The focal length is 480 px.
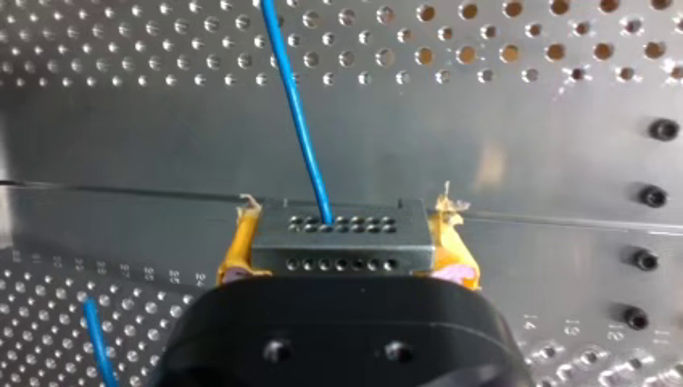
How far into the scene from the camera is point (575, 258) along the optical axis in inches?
9.40

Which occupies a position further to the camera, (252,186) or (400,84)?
(252,186)

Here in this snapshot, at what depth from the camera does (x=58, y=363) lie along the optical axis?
37.2 centimetres

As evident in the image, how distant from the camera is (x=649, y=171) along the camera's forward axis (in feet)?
0.724

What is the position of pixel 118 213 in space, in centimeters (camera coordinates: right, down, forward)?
(-14.8, 1.0, 32.3)

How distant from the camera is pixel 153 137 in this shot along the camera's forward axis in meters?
0.302

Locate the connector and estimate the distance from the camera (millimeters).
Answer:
(339, 247), 111 millimeters

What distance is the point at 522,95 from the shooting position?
23.1 centimetres

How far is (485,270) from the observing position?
0.833 ft

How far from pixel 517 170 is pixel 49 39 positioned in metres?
0.297

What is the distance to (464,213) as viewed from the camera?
0.251 metres

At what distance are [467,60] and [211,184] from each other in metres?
0.164

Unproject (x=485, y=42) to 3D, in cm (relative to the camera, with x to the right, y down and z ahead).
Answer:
(7.0, -7.5, 23.1)

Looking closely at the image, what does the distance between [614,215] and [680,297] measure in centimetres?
4.9

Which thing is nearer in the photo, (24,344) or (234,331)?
(234,331)

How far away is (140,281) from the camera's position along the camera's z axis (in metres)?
0.329

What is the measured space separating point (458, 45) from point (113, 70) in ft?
0.683

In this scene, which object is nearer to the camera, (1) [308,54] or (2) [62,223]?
(1) [308,54]
